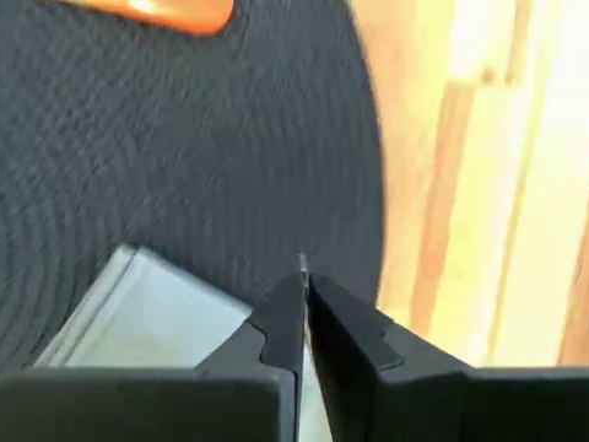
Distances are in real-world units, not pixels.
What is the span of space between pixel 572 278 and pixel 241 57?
0.659ft

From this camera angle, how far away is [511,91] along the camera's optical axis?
19.2 cm

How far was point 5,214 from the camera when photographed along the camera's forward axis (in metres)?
0.131

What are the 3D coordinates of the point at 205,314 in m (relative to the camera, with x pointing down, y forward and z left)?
(0.036, 0.151, 0.034)

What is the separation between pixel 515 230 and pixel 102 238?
0.192 m

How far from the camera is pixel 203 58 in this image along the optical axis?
0.473 ft

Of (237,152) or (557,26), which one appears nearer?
(237,152)

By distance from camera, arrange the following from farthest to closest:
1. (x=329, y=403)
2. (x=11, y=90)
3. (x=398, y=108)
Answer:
(x=398, y=108), (x=11, y=90), (x=329, y=403)

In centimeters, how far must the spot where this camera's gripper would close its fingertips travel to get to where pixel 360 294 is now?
7.2

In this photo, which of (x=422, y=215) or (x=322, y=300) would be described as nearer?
(x=322, y=300)

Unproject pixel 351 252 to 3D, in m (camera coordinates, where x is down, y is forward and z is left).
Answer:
(0.014, 0.173, -0.024)

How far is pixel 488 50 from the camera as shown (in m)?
0.185

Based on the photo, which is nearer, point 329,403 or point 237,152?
point 329,403

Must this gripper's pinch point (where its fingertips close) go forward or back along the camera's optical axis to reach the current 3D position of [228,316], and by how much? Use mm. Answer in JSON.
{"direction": "forward", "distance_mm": 45}

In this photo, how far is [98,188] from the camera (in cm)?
13.9

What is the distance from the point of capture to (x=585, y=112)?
20.6cm

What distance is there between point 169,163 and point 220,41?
0.161 feet

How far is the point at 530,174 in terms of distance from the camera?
0.202m

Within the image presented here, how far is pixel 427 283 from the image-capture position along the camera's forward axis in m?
0.191

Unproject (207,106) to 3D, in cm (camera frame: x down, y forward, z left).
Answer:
(-4.3, 14.7, 3.2)

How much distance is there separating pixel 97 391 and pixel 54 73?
134 millimetres

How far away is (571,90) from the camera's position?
202mm

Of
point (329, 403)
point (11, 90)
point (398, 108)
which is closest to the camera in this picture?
point (329, 403)

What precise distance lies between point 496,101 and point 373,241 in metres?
0.089

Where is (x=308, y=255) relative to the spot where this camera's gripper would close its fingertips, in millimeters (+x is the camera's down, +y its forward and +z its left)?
(-5, 58, -1)

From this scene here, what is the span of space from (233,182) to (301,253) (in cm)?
4.1

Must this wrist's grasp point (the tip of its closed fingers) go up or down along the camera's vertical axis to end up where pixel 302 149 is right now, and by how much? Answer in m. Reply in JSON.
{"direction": "up", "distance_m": 0.049}
